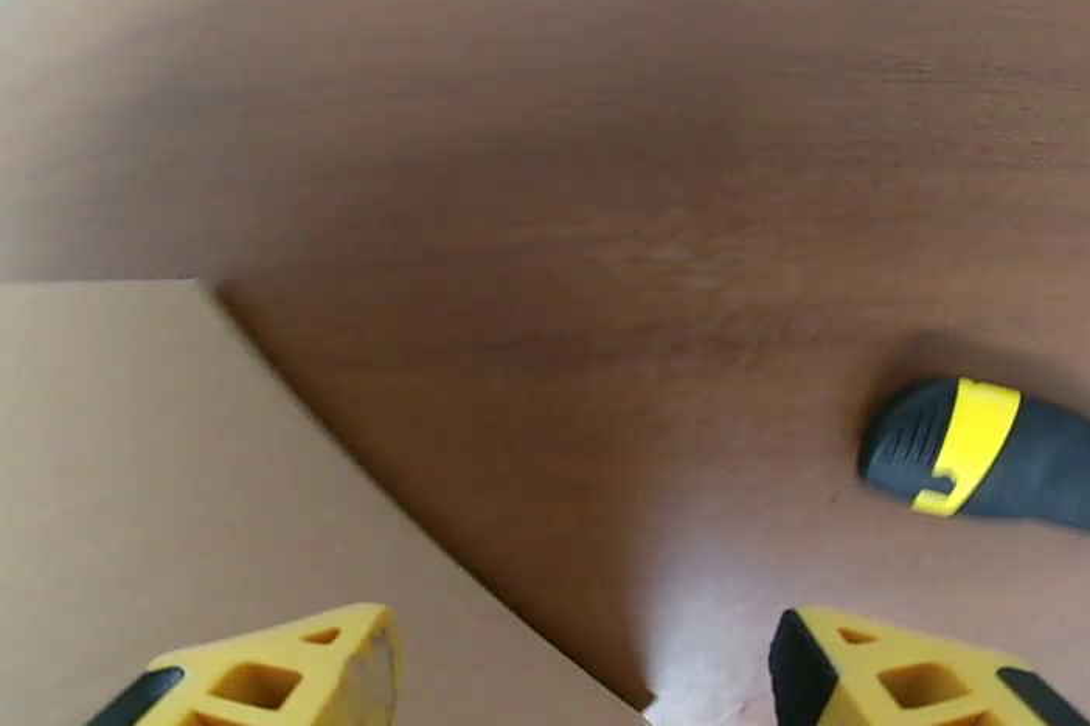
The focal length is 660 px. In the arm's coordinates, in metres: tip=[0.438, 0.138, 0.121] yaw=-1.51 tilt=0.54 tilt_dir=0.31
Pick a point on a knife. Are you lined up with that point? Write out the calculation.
Knife: at (1027, 481)
Where the gripper would land: (658, 481)
Gap right in the picture ≈ 0.113 m
Gap up in the picture ≈ -0.001 m
Picture right, in the arm's axes = (cos(yaw), sin(yaw)) = (cos(-1.51), sin(-1.51)) = (0.061, -0.998)
Picture up, in the arm's axes = (-sin(yaw), cos(yaw)) = (0.998, 0.061)
Move = gap right * picture right + gap up * picture up = 0.113 * (0.061, -0.998) + (-0.001) * (0.998, 0.061) = (0.006, -0.113) m
Goal = tip + move = (0.438, 0.138) + (0.006, -0.113) = (0.444, 0.025) m
Length of the move = sqrt(0.006^2 + (-0.113)^2) = 0.113 m
Lined up (within 0.02 m)? 0.113 >= 0.02, so no
